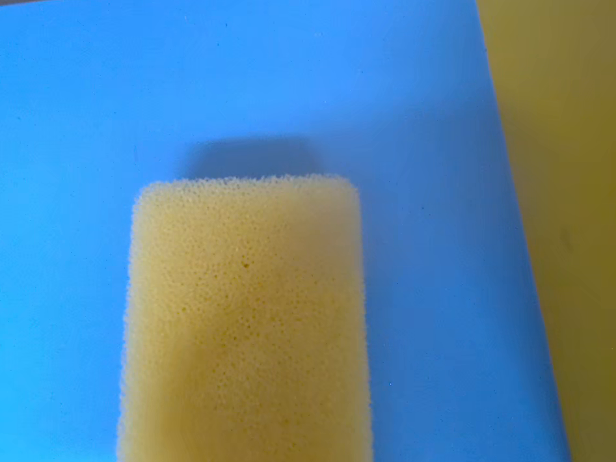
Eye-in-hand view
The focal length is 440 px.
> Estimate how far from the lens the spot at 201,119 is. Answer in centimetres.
17.1 cm
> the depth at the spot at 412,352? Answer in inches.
5.8 in
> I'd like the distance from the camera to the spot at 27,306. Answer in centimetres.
14.5 cm
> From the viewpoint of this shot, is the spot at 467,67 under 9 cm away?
no
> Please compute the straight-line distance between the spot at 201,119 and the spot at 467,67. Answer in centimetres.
10.3 cm
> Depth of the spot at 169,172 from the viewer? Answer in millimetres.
163 mm
